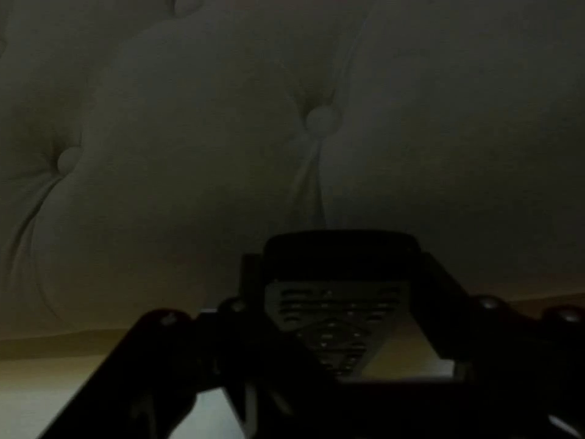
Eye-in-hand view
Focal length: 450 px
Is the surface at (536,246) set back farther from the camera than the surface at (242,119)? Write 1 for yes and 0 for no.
0

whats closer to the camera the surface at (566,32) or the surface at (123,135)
surface at (566,32)

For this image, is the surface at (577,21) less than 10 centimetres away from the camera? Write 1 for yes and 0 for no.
0

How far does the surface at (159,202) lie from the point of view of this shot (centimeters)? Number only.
23.3

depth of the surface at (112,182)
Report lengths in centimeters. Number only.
24.3

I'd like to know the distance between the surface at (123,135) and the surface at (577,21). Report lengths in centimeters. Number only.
23.3

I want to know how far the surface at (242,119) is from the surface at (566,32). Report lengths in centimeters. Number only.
15.6

